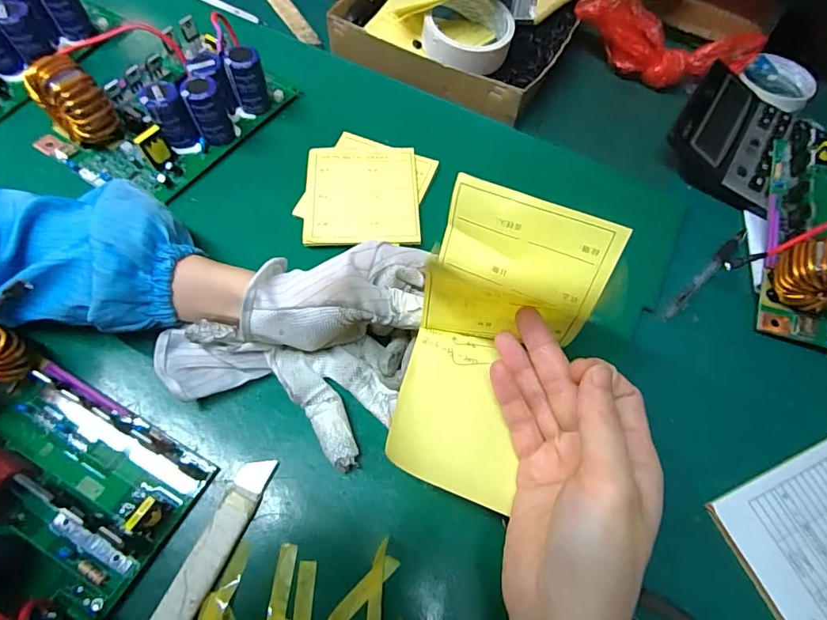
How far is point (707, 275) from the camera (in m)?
0.389
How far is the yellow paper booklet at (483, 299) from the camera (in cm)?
26.5
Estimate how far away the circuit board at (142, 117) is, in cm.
40.2
